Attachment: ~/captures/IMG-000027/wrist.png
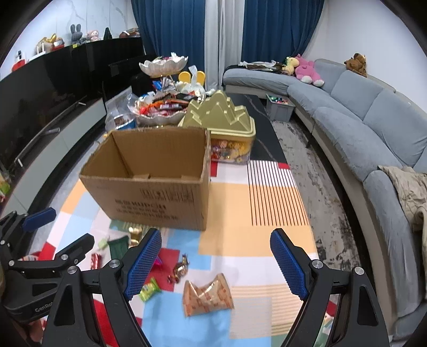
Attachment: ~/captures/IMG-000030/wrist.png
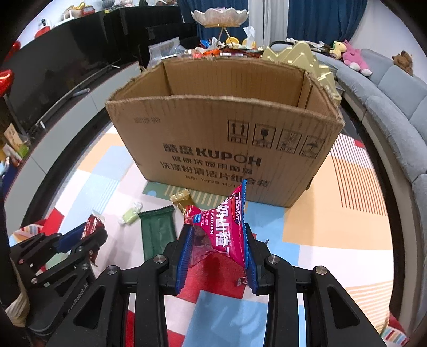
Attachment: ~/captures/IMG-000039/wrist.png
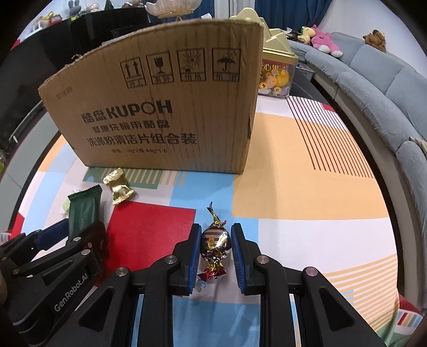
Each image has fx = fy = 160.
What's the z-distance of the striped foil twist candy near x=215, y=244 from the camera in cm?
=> I'd say 10.4 cm.
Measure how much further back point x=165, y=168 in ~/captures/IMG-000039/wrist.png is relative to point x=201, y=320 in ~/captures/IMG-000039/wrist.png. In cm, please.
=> by 8.2 cm
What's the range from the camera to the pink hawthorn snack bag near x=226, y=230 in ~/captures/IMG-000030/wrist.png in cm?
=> The pink hawthorn snack bag near x=226, y=230 in ~/captures/IMG-000030/wrist.png sits about 9.5 cm away.
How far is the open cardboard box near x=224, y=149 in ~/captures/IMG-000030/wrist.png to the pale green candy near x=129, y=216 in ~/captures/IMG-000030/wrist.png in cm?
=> My estimate is 16.6 cm.
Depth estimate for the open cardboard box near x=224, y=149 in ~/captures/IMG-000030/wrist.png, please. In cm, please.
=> Estimated at 15.2 cm.
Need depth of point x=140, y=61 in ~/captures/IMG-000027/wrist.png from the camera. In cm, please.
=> Point x=140, y=61 in ~/captures/IMG-000027/wrist.png sits about 157.8 cm away.
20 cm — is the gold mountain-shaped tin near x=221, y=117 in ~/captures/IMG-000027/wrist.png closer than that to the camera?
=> nope
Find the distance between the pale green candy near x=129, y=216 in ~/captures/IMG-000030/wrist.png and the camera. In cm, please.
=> The depth is 21.2 cm.
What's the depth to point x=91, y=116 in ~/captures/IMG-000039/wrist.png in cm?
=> Around 11.5 cm.
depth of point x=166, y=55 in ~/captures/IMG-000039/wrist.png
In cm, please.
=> Its depth is about 7.6 cm.
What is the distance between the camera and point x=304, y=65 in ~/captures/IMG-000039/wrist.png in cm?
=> Depth: 118.8 cm.
